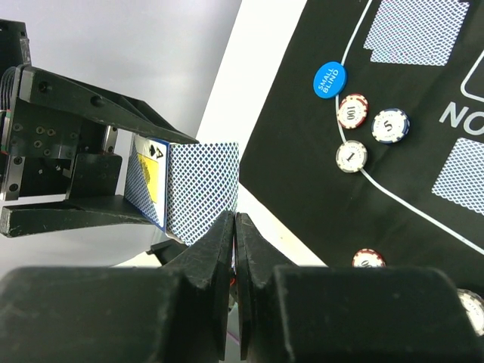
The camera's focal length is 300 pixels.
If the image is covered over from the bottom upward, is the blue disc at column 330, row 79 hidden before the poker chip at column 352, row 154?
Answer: no
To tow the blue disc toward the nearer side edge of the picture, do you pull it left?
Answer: no
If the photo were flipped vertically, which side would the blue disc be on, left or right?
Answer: right
